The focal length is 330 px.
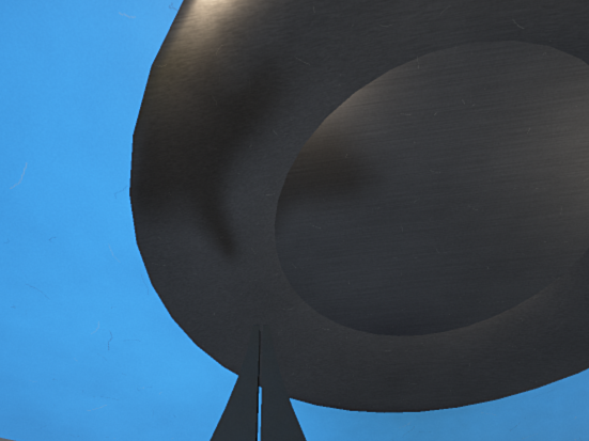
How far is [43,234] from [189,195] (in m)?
0.069

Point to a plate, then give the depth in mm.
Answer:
(387, 182), 115 mm

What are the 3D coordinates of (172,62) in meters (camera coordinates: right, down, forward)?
(-0.030, -0.038, 0.079)

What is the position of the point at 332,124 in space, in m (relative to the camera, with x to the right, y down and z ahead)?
(0.011, -0.029, 0.103)

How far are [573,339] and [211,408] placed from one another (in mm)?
191

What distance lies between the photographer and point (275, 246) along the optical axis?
4.99 inches

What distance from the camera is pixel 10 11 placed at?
0.085m

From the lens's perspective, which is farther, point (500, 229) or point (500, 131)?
point (500, 229)

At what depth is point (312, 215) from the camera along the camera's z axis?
0.394ft

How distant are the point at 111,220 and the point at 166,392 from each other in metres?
0.119

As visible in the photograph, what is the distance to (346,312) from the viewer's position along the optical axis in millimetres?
149

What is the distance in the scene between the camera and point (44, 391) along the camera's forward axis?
0.180 m

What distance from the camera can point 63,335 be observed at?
155mm

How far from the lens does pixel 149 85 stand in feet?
0.268

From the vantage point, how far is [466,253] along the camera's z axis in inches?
5.26

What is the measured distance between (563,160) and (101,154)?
0.153 m

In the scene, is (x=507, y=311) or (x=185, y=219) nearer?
(x=185, y=219)
